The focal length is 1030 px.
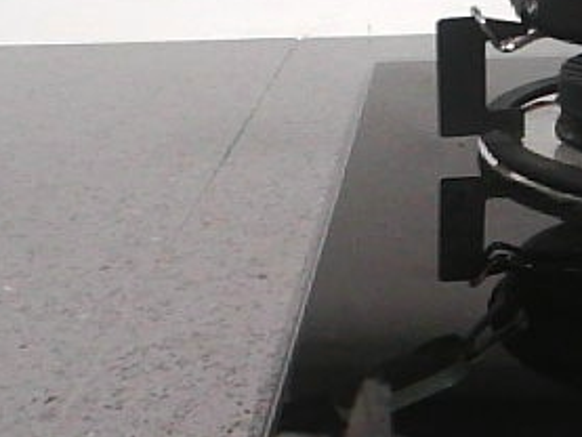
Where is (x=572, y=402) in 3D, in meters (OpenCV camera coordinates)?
(0.075, 0.049, 0.268)

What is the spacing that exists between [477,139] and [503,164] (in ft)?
0.226

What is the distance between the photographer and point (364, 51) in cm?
67.5

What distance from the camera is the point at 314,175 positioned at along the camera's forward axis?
0.458 metres

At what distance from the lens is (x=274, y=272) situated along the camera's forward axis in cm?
36.8

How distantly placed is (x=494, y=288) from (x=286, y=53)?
0.378 meters

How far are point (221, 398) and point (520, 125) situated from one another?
0.205 m

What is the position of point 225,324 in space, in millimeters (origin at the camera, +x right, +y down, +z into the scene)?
(-21, 34, 332)

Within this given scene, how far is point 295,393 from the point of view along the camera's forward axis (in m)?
0.285

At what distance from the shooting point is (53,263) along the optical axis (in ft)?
1.273

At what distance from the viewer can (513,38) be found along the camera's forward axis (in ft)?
1.374

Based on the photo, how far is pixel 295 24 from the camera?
0.721 metres

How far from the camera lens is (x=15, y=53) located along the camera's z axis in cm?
73.1

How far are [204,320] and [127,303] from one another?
32 mm

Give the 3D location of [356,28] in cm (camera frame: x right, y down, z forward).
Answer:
(4.5, -13.1, 71.7)

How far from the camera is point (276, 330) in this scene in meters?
0.325
